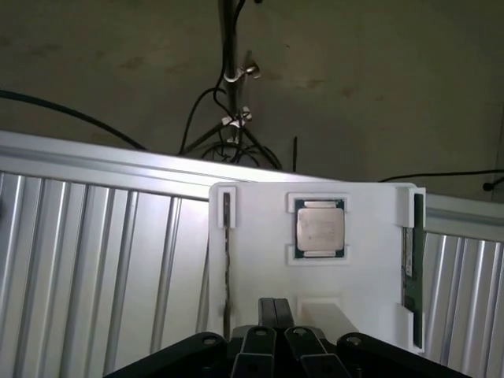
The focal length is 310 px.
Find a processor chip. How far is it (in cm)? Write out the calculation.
Location: (319, 218)
Endpoints: (320, 201), (320, 257)
Apparent size = 257 - 201 = 56 px
Real size ≈ 5.0 cm
Depth = focal length * real size / apparent size = 310 * 5.0 / 56 = 27.7 cm
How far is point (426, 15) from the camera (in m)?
1.228
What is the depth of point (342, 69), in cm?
118.8
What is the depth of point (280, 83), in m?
1.167
